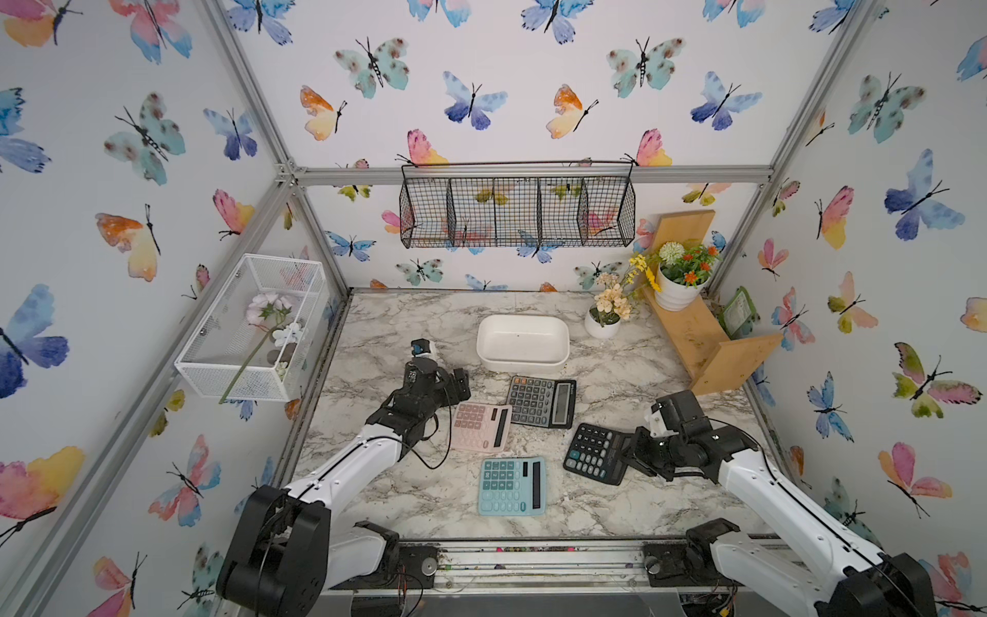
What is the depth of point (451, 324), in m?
1.151
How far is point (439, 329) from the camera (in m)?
1.140
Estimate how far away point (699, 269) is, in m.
0.981
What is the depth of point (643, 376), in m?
1.042
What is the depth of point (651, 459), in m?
0.722
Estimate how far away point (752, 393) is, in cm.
104.8
